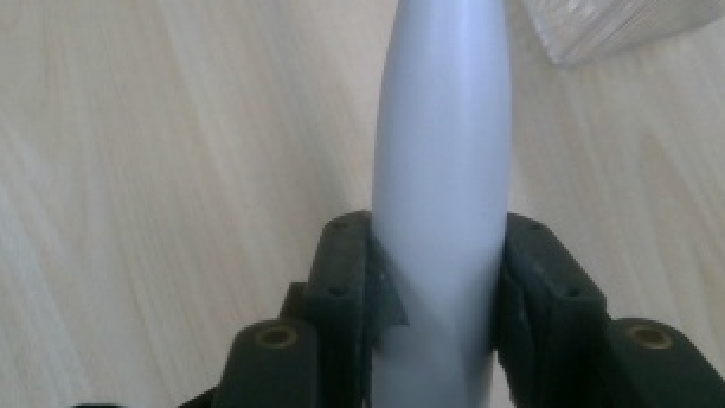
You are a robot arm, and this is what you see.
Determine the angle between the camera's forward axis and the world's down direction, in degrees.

11

